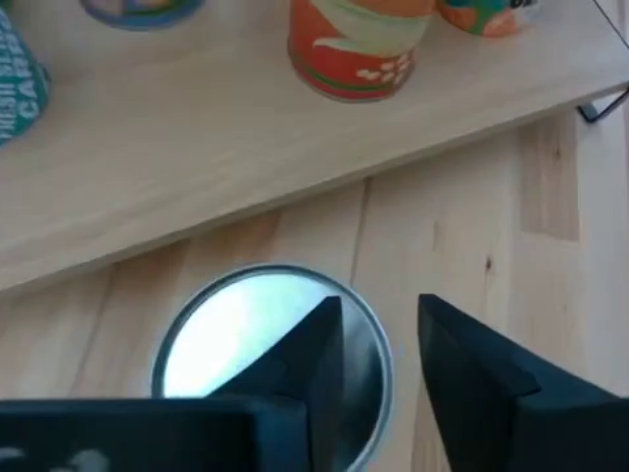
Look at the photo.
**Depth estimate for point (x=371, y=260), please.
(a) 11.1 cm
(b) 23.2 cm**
b

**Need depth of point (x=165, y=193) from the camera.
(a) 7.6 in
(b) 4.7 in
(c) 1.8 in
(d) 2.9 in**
a

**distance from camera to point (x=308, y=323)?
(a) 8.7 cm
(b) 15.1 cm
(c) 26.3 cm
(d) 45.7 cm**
a

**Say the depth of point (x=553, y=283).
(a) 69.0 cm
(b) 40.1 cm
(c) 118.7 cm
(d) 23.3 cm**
d

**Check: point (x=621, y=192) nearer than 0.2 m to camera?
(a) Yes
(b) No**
b

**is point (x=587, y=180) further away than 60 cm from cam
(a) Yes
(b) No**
b

